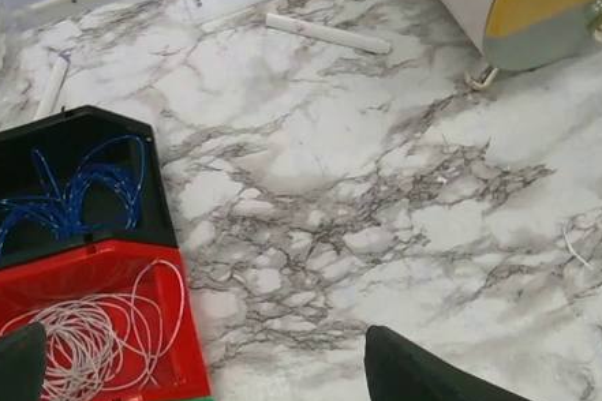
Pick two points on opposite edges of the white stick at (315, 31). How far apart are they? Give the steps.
Physical size ≈ 12.6 cm
Edge pixels: (264, 18), (390, 50)
Size in pixels = √((390 − 264)² + (50 − 18)²) = 130 px
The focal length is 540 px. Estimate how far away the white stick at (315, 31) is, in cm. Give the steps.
Distance from the camera = focal length × physical size ÷ size in pixels = 540 × 12.6 ÷ 130 = 52.3 cm
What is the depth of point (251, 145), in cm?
48.9
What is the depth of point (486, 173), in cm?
45.2
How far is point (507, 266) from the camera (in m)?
0.426
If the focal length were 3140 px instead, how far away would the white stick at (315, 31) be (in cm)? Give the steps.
Distance from the camera = focal length × physical size ÷ size in pixels = 3140 × 12.6 ÷ 130 = 304.3 cm
